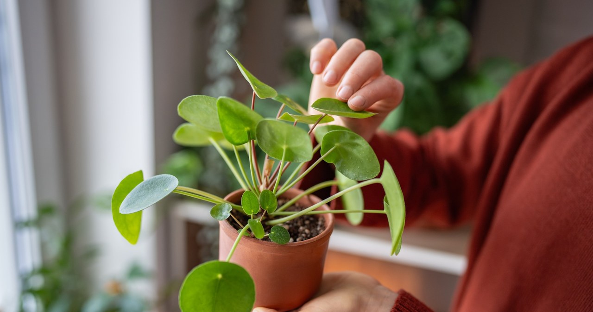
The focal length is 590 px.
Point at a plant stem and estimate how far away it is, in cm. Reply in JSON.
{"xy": [322, 202], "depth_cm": 46.9}
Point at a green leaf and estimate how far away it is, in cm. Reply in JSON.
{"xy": [393, 206], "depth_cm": 40.5}
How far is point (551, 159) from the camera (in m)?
0.627
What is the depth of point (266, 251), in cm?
45.2
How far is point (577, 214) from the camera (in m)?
0.573
